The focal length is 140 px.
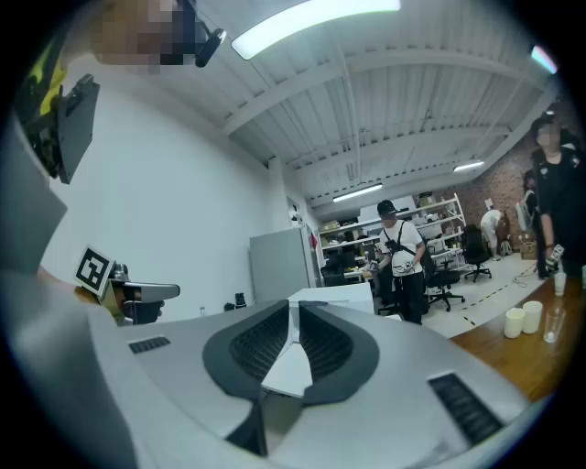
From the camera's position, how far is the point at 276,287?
111.6 cm

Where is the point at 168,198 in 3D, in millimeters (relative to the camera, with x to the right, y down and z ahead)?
(-864, -242, 748)

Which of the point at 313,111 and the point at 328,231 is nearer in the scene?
the point at 313,111

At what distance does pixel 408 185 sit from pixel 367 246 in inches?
93.52

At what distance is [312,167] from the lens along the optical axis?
2.44 metres

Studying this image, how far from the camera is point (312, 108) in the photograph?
1.35 meters

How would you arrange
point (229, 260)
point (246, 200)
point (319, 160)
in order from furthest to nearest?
1. point (319, 160)
2. point (246, 200)
3. point (229, 260)

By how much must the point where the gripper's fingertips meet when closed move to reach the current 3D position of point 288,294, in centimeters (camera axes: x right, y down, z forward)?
(-3.5, 45.0, 97.1)

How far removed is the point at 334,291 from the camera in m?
0.73

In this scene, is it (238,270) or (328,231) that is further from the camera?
(328,231)

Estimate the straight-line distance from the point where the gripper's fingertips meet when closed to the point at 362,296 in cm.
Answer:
59.4

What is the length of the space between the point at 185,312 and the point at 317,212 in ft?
12.78

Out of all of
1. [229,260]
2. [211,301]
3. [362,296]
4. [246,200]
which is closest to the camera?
[362,296]

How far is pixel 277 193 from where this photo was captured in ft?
6.50

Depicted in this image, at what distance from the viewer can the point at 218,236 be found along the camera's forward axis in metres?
1.08

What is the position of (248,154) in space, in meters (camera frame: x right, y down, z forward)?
(-0.633, -1.102, 1.727)

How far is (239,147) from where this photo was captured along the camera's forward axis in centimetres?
157.0

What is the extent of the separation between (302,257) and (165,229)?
1.01 metres

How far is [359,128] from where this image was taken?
1658mm

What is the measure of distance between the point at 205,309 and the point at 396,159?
3.90 meters

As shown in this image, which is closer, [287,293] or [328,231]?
[287,293]

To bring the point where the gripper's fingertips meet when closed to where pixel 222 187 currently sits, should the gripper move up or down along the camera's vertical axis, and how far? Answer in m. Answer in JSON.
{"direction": "up", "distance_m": 0.504}

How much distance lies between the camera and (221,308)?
92.5cm

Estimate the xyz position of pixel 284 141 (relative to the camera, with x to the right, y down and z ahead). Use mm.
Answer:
(-145, -1376, 1849)

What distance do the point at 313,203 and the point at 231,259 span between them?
3.21 meters

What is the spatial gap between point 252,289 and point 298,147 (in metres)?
2.12

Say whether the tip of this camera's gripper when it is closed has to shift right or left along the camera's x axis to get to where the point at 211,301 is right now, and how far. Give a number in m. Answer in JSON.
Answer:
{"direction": "left", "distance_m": 0.602}
